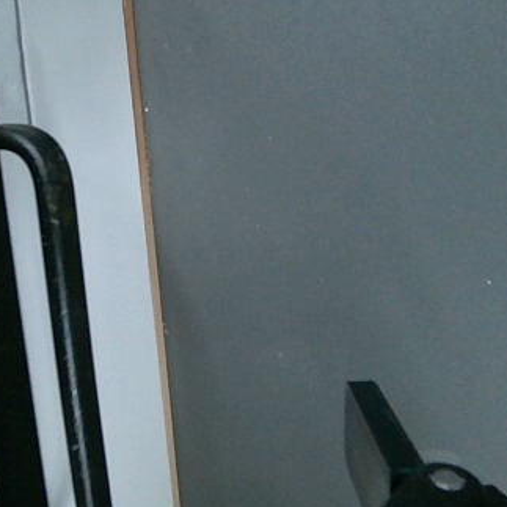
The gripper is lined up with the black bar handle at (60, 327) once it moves 4cm to the left and 2cm up.
